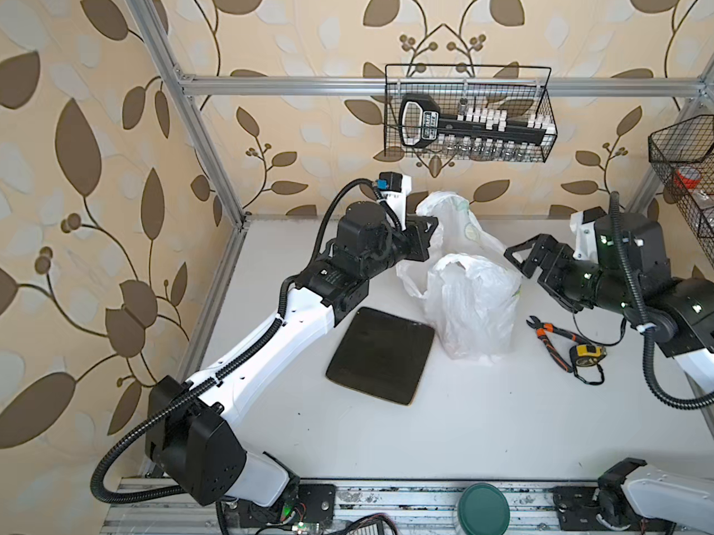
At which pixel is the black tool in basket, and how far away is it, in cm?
(420, 124), 86.3 cm
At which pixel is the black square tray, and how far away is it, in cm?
(385, 355), 93.2 cm
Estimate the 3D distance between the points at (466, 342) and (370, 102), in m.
0.601
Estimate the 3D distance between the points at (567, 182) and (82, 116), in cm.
109.3
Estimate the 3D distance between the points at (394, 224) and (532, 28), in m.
0.566
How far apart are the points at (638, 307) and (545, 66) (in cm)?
65.5
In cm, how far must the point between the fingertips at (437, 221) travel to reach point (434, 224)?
1.3
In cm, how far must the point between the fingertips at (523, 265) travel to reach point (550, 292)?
8.4
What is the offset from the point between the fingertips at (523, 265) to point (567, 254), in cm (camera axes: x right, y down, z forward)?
3.3, -1.6, -9.9
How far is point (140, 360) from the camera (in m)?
0.843
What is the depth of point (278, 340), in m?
0.485
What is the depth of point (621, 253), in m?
0.456
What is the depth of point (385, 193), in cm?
64.5
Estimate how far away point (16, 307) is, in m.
0.575
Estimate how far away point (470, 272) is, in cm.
67.6
